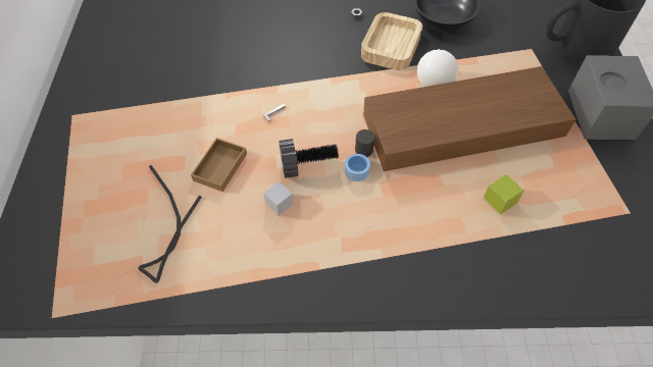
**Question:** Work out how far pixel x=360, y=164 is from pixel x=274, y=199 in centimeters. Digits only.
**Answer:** 12.7

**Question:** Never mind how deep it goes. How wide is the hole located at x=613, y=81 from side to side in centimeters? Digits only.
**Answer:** 3.4

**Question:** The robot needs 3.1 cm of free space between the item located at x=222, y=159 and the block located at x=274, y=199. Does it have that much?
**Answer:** Yes

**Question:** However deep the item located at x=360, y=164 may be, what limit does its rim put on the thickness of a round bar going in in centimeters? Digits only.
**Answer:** 2.5

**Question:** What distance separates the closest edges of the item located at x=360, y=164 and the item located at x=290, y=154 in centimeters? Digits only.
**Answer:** 1.0

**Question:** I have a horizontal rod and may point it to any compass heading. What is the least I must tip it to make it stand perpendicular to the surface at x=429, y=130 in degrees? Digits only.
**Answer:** 90

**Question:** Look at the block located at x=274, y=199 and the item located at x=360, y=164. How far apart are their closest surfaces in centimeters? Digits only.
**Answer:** 7.9

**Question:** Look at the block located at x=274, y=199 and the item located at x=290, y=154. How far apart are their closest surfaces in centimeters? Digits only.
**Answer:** 1.2

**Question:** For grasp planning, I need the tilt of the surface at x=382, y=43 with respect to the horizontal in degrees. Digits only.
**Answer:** 0

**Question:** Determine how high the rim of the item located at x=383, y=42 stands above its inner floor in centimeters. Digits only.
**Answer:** 1.2

